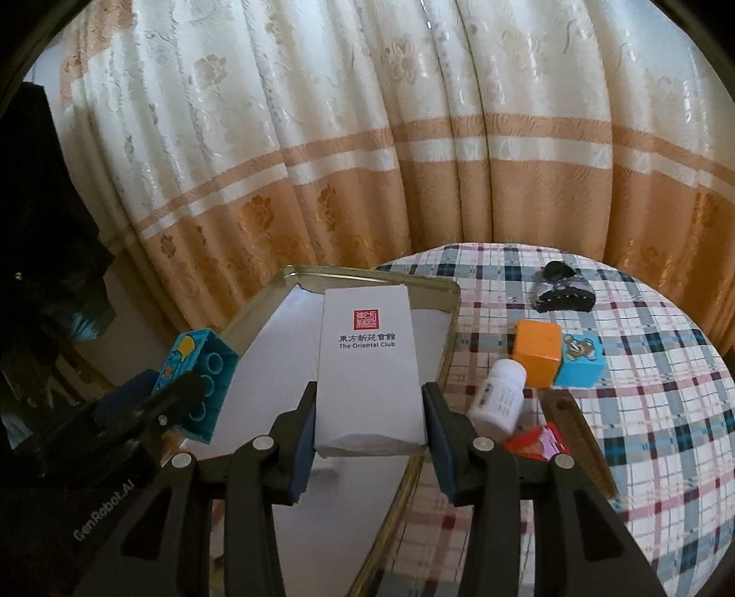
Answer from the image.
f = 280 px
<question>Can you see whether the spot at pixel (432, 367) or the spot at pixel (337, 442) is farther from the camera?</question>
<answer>The spot at pixel (432, 367).</answer>
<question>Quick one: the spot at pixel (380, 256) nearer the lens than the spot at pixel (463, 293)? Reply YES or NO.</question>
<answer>NO.</answer>
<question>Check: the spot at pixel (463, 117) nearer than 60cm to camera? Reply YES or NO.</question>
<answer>YES.</answer>
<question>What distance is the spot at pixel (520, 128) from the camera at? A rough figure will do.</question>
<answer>26cm.</answer>
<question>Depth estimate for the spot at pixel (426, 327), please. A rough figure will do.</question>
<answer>26cm.</answer>
